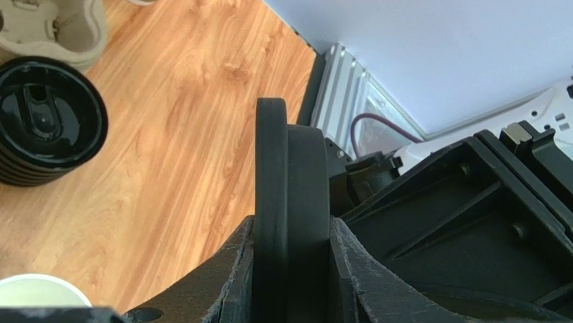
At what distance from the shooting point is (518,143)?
16.1 centimetres

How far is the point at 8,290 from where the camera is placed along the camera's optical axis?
285 mm

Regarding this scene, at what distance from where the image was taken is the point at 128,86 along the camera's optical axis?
49.2cm

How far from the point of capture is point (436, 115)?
3.024 feet

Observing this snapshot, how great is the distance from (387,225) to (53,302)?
24.6cm

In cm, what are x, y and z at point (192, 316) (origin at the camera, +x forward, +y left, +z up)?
(7.0, 1.4, -2.4)

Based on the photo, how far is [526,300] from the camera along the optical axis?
0.145 m

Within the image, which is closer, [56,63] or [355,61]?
[56,63]

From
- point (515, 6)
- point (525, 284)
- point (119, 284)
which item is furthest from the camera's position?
point (515, 6)

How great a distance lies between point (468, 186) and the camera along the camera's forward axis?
0.172 m

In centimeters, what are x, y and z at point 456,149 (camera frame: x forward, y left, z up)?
(17.1, -6.4, 0.4)

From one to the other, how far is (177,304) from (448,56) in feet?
2.684

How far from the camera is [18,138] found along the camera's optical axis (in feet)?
1.104

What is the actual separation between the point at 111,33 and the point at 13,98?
0.176m

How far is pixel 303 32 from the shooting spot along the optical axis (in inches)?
32.21

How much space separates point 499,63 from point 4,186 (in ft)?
2.510

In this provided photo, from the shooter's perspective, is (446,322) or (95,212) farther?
(95,212)

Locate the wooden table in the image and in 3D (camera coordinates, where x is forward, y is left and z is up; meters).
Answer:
(187,125), at (0.531, 0.114, 0.041)
